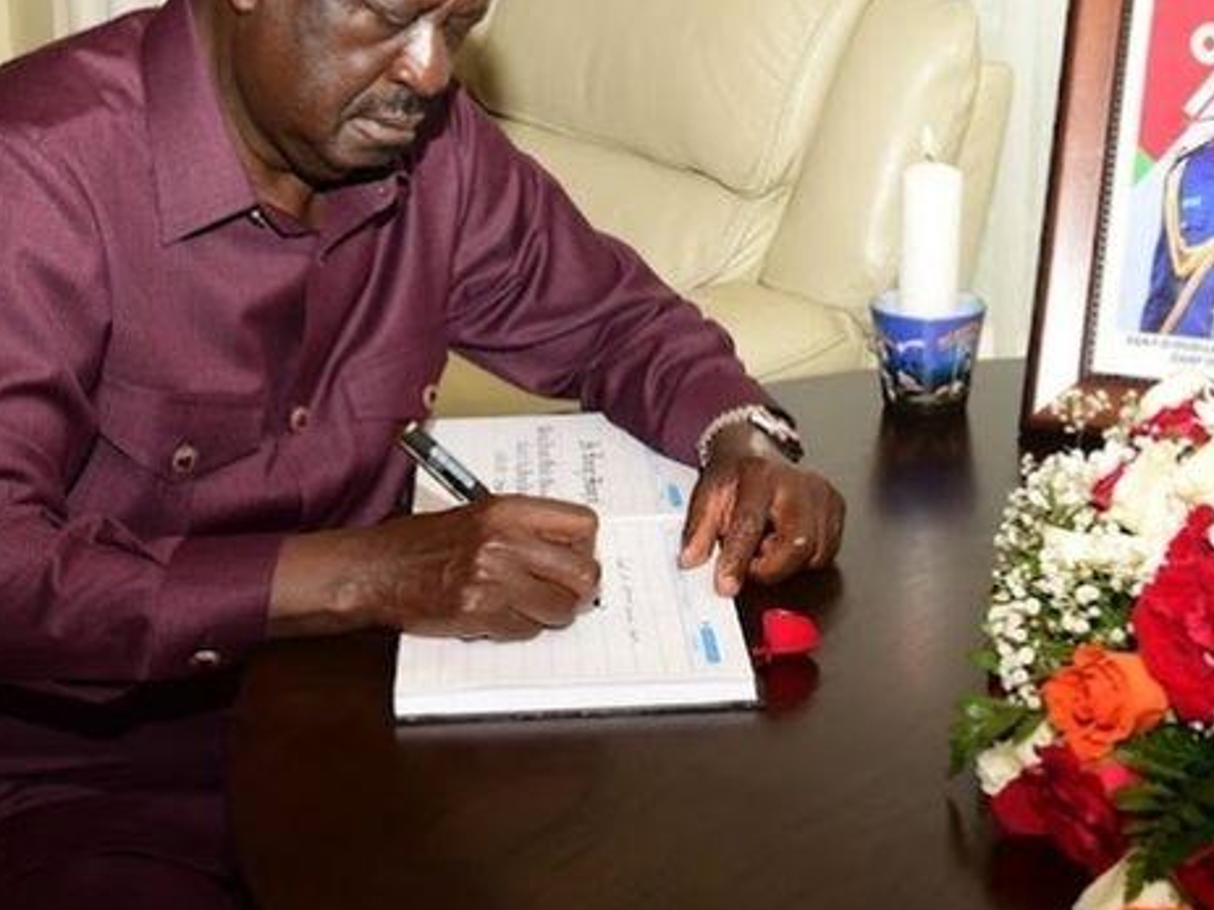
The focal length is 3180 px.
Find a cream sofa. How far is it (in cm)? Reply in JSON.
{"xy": [717, 106], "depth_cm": 313.7}
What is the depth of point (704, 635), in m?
1.991
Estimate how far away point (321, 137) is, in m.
2.139
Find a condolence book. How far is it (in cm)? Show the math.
Pixel: (633, 614)
Opposite edges: (554, 415), (612, 712)
Apparent span = sqrt((612 - 554)^2 + (712 - 415)^2) = 303 px
True span ≈ 18.9 cm
Distance = focal length * true span / apparent span = 3180 * 18.9 / 303 = 198.4 cm
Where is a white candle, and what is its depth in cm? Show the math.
Pixel: (929, 239)
Opposite edges: (924, 313), (932, 161)
Apparent span = sqrt((932 - 924)^2 + (313 - 161)^2) = 152 px
True span ≈ 11.2 cm
Distance = focal length * true span / apparent span = 3180 * 11.2 / 152 = 234.3 cm
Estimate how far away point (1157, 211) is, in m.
2.231
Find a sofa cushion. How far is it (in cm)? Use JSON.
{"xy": [677, 32], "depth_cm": 318.7}
